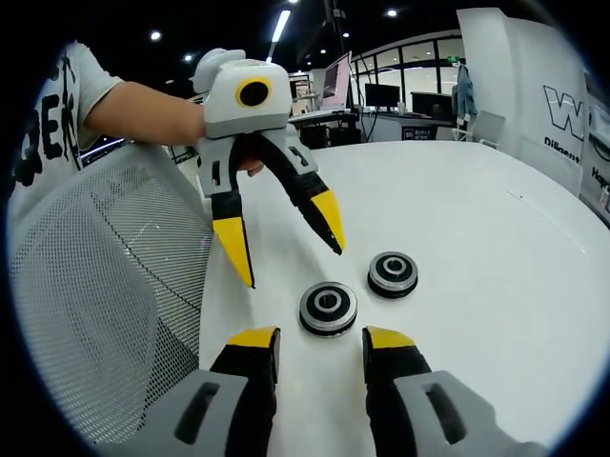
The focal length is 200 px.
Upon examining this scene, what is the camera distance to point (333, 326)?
0.409 ft

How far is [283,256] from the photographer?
0.214 m

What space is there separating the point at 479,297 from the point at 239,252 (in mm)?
204

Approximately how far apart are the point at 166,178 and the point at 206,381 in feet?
0.921

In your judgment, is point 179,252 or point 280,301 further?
point 179,252

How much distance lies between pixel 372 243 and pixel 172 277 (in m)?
0.218

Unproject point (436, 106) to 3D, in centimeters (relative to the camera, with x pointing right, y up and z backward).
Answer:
(137.0, 143.7, -162.3)

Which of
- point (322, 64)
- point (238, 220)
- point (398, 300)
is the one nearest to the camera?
point (238, 220)

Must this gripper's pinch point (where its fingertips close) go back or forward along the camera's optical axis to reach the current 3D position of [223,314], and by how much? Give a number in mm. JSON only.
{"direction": "forward", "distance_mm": 33}

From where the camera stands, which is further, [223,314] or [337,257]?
[337,257]

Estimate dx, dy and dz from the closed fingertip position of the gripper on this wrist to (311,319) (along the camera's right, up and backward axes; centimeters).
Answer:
(-0.6, 0.3, -0.4)

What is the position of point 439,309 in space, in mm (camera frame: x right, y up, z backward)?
(103, -62, -134)

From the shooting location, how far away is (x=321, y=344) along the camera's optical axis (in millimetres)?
130

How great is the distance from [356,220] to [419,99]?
3280 millimetres

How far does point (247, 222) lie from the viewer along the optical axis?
11.20 inches

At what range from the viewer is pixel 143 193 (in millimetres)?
175

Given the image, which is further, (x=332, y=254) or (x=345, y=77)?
(x=345, y=77)

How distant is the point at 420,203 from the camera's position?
0.272 m

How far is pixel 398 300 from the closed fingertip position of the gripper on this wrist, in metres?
0.071

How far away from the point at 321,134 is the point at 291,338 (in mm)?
3219

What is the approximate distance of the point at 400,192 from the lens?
30.4 centimetres

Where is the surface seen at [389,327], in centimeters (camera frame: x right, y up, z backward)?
(5.7, -7.0, -13.3)

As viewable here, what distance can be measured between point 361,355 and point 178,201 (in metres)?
0.285

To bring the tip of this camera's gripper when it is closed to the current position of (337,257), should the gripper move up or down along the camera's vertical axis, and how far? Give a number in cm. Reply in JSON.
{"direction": "up", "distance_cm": 3.8}

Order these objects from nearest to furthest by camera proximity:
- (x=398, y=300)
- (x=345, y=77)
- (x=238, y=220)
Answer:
(x=238, y=220) → (x=398, y=300) → (x=345, y=77)

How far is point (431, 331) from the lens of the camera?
12.1 cm

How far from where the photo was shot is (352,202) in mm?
294
